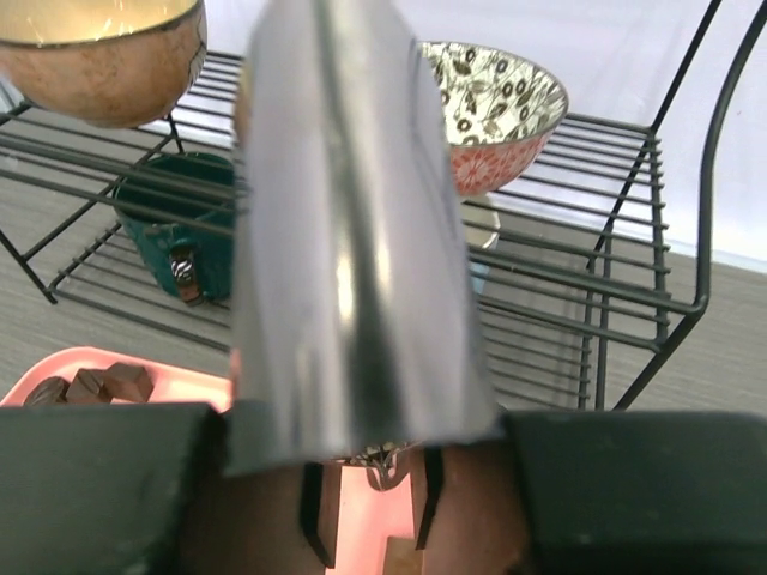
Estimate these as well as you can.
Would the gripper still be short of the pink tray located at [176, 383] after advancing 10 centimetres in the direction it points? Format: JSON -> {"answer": false}
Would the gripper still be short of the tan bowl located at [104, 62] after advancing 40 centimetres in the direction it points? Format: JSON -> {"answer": false}
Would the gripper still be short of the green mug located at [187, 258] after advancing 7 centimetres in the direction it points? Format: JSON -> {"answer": true}
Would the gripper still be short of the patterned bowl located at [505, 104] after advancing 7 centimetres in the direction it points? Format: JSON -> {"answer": true}
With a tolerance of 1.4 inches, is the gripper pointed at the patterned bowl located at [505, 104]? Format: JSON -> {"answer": false}
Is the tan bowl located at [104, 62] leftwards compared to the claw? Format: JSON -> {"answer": true}
